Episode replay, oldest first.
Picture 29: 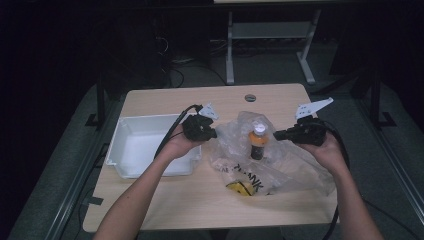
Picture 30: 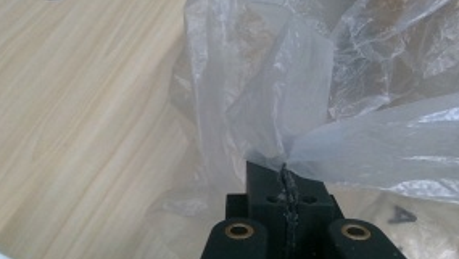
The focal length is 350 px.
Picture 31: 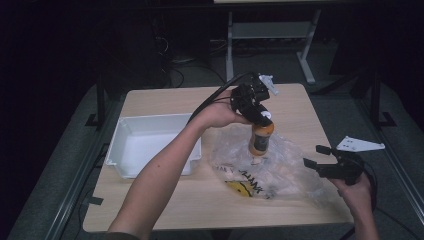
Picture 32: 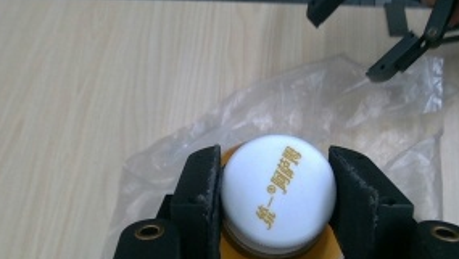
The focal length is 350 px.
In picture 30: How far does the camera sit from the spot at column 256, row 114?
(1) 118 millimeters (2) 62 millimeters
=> (1) 118 millimeters
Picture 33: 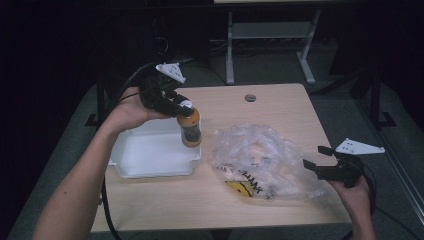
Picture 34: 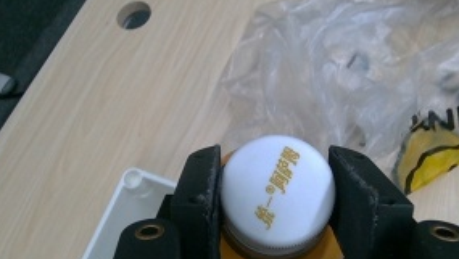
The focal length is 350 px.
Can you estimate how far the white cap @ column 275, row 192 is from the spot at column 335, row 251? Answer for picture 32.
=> 31 millimeters
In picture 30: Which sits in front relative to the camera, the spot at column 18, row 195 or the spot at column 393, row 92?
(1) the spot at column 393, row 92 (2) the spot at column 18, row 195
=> (1) the spot at column 393, row 92
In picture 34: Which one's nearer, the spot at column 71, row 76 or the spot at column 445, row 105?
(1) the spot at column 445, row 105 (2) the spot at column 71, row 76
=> (1) the spot at column 445, row 105
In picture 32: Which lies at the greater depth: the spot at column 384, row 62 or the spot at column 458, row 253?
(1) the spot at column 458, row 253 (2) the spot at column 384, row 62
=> (2) the spot at column 384, row 62
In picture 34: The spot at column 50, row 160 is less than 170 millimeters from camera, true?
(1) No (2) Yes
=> (1) No
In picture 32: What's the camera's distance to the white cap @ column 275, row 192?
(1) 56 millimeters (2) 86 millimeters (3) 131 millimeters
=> (2) 86 millimeters
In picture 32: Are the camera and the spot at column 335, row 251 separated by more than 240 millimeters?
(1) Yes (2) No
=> (2) No
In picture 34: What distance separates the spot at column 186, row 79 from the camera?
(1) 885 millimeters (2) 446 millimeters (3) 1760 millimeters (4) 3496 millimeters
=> (2) 446 millimeters
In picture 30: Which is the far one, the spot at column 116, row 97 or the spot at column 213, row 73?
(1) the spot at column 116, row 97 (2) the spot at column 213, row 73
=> (1) the spot at column 116, row 97
